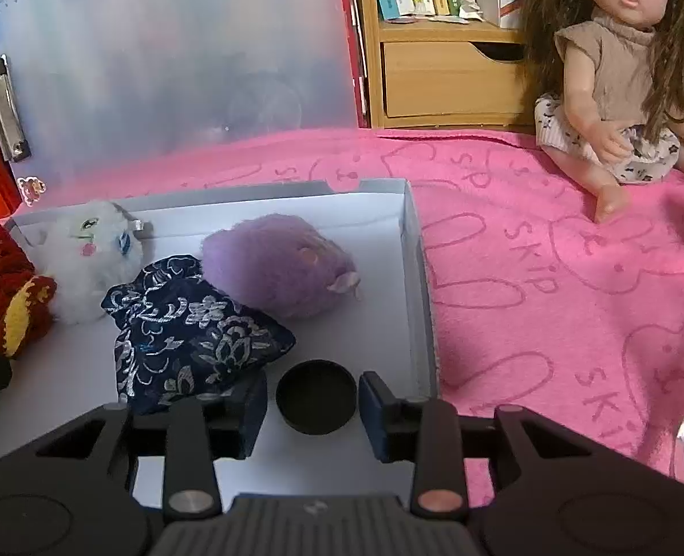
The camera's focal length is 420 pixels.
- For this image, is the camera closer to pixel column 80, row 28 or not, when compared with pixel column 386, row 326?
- no
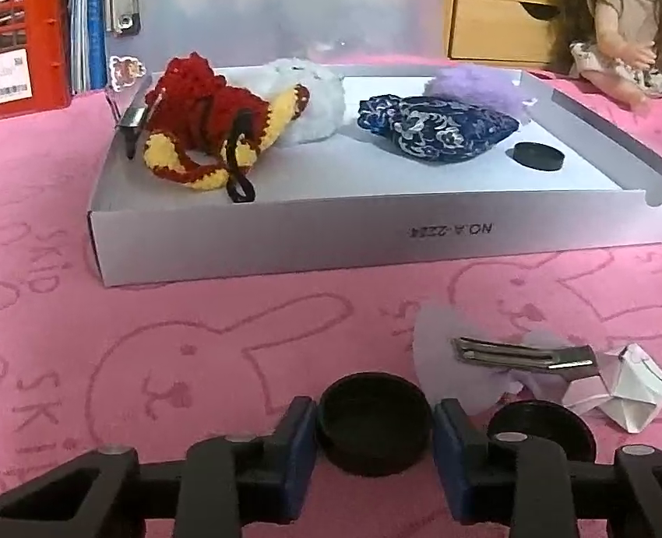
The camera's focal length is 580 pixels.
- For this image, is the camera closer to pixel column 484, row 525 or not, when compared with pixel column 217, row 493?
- no
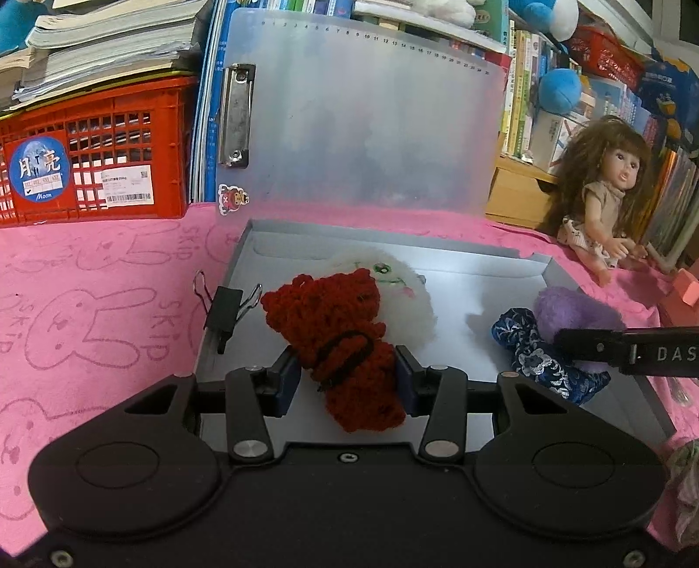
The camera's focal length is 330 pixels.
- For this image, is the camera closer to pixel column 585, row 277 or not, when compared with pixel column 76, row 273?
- no
